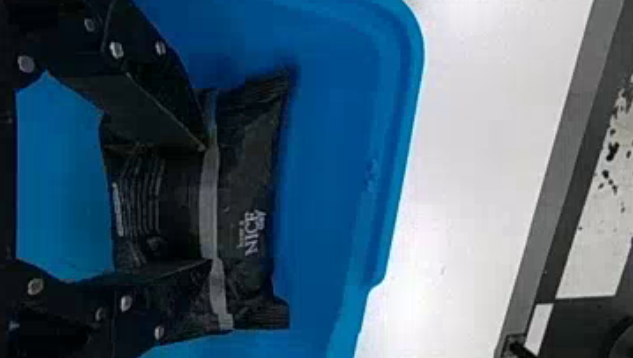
estimated depth of the surface at 521,305: 1449 millimeters.
camera range to the surface at 471,147: 260 millimeters.
the surface at 448,140 depth value: 252 millimeters.
distance camera to the surface at 626,175: 1488 millimeters.
